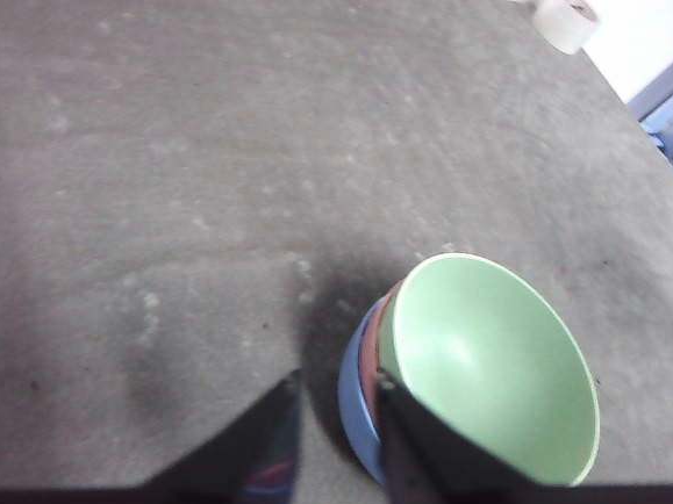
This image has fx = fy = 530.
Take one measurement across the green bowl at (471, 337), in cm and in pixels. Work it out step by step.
Real size ≈ 15.1 cm
Edges: (398, 290), (598, 432)
Size in pixels = √((598 − 398)² + (432 − 290)²) = 245 px
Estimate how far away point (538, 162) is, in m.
0.69
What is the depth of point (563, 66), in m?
0.91
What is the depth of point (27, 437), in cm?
28.0
